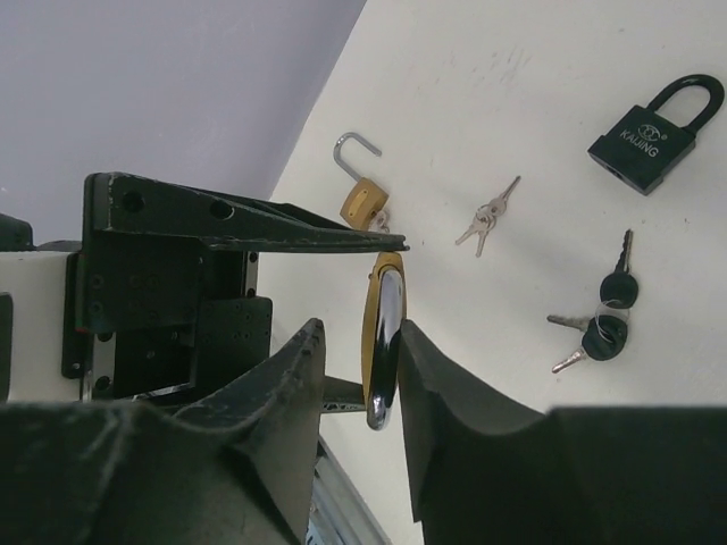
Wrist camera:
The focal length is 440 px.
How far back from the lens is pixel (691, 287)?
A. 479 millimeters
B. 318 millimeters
B. 318 millimeters
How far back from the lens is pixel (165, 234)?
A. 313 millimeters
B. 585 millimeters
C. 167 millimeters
C. 167 millimeters
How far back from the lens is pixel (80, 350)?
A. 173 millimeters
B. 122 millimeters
A. 173 millimeters
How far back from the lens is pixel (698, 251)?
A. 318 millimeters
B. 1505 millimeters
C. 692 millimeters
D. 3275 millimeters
A. 318 millimeters
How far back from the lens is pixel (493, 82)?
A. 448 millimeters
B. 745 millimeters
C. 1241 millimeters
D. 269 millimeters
A. 448 millimeters
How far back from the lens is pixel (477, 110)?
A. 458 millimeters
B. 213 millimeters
A. 458 millimeters
